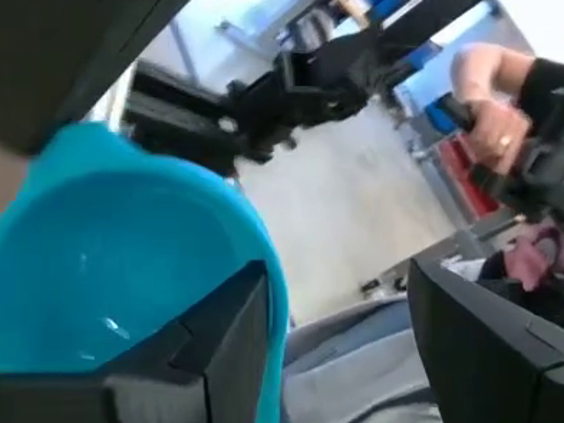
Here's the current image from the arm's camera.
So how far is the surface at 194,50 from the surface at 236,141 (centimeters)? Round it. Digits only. 231
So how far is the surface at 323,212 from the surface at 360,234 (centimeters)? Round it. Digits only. 40
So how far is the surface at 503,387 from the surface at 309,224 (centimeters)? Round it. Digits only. 247
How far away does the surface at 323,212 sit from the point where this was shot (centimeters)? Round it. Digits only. 275
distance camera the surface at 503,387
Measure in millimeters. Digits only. 66
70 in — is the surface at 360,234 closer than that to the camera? Nope.
